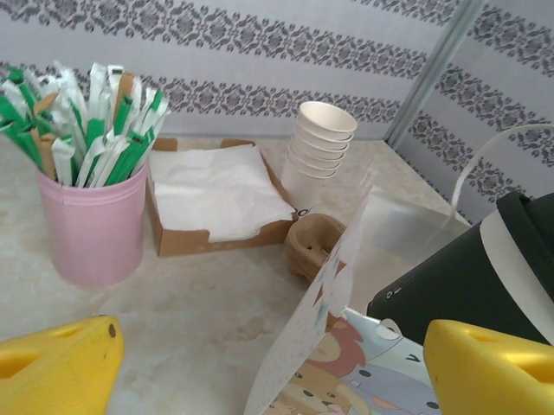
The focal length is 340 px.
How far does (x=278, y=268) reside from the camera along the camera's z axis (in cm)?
51.4

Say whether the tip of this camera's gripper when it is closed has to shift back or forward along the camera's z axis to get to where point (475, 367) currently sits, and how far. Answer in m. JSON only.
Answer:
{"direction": "back", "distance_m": 0.022}

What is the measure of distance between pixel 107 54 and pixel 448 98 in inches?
30.98

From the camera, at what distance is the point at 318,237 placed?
524 millimetres

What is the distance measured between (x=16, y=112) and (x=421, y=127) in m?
0.93

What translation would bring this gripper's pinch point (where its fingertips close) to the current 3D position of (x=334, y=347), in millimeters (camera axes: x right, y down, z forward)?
(31, 35, 78)

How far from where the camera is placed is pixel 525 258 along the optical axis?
0.13m

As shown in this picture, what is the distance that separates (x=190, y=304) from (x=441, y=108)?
2.651ft

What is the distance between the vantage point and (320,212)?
64.4cm

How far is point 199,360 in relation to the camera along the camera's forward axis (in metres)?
0.38

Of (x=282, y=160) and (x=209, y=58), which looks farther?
(x=282, y=160)

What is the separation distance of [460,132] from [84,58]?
83.5cm

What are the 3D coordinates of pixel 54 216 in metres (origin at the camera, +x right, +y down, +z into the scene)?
(-0.217, 0.006, 0.337)

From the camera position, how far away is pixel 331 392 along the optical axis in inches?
7.89

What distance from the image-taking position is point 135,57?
1.930 ft

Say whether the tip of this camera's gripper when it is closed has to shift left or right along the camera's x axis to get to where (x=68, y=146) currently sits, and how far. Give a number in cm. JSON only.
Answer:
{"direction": "left", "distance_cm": 15.0}

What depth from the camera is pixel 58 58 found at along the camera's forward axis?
54.1cm

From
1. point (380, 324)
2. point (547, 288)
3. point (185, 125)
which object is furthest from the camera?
point (185, 125)

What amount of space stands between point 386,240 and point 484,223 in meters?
0.11

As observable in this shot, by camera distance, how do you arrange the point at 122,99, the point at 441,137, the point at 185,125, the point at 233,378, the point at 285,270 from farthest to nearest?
the point at 441,137 > the point at 185,125 > the point at 285,270 > the point at 233,378 > the point at 122,99

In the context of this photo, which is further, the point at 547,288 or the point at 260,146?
the point at 260,146

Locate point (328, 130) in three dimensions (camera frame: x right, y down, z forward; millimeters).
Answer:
(79, -111, 470)

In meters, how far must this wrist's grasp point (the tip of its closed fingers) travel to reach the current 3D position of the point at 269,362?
0.24

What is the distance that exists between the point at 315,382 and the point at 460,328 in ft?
0.46

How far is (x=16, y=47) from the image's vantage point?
51.0 cm

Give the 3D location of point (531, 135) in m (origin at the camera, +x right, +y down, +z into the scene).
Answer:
(0.549, -0.158, 0.709)

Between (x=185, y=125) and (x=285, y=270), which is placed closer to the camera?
(x=285, y=270)
